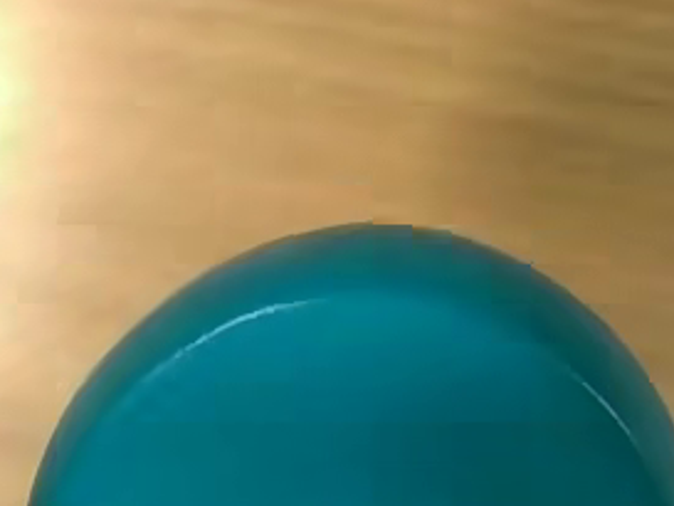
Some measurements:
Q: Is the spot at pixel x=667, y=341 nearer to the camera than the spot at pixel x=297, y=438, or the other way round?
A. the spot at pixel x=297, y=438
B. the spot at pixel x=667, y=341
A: A
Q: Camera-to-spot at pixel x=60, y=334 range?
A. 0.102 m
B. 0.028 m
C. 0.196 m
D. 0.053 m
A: C
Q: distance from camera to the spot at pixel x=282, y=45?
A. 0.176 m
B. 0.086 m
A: A
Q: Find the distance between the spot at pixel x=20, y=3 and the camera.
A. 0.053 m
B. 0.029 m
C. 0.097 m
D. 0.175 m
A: D
